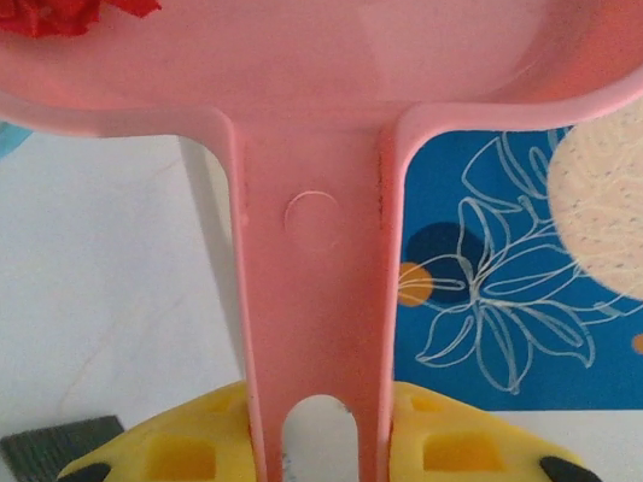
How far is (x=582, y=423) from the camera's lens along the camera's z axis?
603mm

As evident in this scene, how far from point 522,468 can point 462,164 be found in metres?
0.56

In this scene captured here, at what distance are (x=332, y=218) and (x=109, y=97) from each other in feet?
0.20

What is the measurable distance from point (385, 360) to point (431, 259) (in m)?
0.57

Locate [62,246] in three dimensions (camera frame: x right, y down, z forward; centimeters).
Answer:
(-25.7, 0.5, 46.5)

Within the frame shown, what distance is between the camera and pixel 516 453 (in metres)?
0.06

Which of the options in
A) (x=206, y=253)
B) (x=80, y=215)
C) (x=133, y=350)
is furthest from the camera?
(x=206, y=253)

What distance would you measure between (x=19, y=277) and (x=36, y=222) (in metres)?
0.06

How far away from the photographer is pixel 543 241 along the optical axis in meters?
0.57

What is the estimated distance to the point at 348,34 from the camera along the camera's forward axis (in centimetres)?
10.0

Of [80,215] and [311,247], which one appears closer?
[311,247]

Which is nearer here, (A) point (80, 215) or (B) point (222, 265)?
(A) point (80, 215)

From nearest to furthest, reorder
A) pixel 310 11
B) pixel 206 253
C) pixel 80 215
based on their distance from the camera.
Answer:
pixel 310 11
pixel 80 215
pixel 206 253

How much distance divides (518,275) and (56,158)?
0.54m

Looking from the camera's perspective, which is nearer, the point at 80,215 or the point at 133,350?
the point at 80,215

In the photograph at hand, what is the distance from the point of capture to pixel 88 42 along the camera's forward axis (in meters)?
0.10

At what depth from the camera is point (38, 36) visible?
97 millimetres

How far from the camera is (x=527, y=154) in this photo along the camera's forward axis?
55.5 centimetres

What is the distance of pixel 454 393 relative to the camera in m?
0.66

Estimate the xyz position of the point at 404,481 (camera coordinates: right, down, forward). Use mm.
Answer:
(11, 31, 61)

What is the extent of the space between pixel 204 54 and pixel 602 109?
0.08 meters

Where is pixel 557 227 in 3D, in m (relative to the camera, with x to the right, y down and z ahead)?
(0.280, -0.016, 0.562)

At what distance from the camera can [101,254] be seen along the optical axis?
50.6 centimetres
